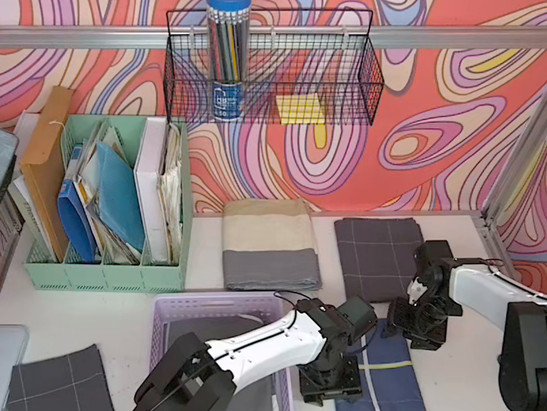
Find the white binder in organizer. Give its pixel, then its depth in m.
(150, 164), 0.949 m
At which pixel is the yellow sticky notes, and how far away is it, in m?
(309, 107), 0.929 m
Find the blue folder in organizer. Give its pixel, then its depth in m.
(72, 210), 0.970 m
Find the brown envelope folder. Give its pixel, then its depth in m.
(45, 160), 0.845 m
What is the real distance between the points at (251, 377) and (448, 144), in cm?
80.5
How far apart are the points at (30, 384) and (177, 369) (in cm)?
48.0
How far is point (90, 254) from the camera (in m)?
1.074
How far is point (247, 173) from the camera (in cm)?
117.8
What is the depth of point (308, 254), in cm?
114.0
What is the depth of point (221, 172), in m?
1.177
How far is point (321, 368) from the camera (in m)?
0.789
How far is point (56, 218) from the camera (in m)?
0.973
